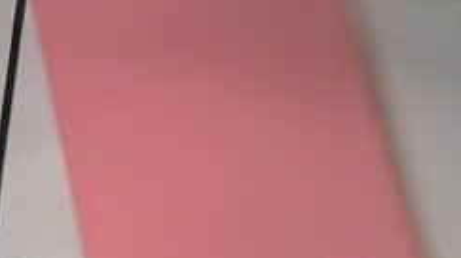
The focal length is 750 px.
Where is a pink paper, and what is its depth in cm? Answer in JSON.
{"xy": [232, 171], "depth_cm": 22.9}
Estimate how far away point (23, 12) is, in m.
0.265
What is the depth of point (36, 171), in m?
0.251
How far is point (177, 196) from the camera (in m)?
0.233
